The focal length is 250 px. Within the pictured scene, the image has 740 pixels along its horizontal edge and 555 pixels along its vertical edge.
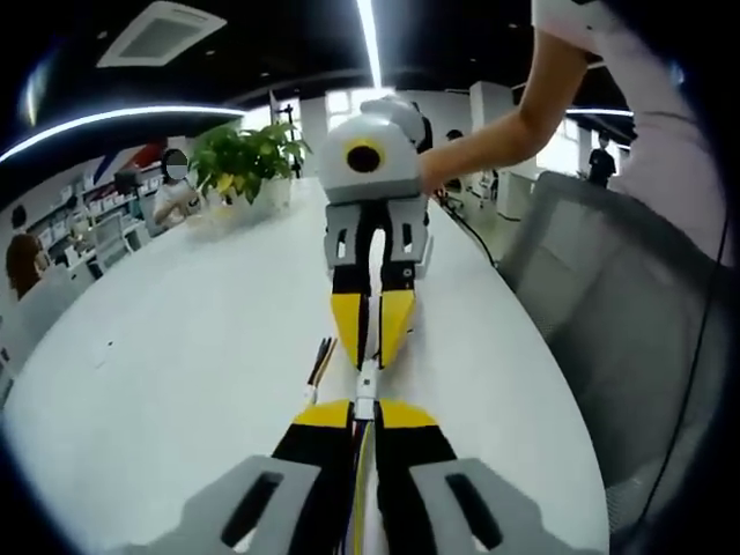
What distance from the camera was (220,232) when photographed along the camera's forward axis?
0.615m

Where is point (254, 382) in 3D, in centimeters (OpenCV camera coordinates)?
(-9.9, 8.5, 19.0)

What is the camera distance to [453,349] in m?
0.211

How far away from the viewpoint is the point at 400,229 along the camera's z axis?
173 millimetres

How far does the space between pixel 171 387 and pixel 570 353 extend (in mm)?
435

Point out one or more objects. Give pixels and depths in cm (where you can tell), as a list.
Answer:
- potted plant [244,163]: 54.9 cm
- grey chair [630,301]
- large white table [174,337]: 24.0 cm

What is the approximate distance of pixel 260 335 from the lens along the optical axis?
0.793 ft

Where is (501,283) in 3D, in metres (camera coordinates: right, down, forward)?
(0.186, -0.004, 0.299)

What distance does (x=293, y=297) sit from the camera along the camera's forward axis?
11.92 inches

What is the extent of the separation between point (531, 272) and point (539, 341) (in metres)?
0.123

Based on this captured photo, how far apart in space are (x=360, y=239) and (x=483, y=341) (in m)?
0.152

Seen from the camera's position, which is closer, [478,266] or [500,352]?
[500,352]

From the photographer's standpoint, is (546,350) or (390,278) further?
(546,350)

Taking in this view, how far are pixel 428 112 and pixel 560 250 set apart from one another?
5836 millimetres

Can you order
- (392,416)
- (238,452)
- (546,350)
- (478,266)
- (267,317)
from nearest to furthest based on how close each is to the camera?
(392,416) → (238,452) → (546,350) → (267,317) → (478,266)

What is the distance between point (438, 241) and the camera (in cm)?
43.2

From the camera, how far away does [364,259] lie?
7.03 inches

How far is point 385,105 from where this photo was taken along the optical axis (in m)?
0.151
